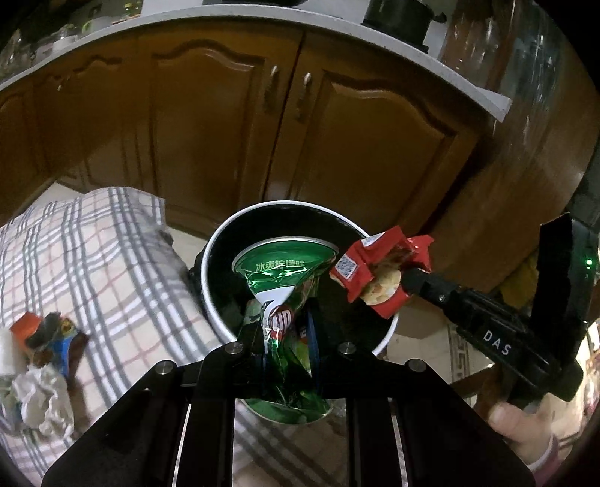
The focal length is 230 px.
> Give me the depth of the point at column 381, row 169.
0.502 m
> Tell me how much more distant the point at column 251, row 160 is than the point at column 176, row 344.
0.401 m
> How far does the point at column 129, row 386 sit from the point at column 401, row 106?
0.606 m
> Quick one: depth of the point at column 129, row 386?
0.127 m
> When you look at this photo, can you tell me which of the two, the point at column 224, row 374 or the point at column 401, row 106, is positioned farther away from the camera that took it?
the point at column 401, row 106
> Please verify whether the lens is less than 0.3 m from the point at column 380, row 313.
yep
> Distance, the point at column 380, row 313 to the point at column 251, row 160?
0.502 m
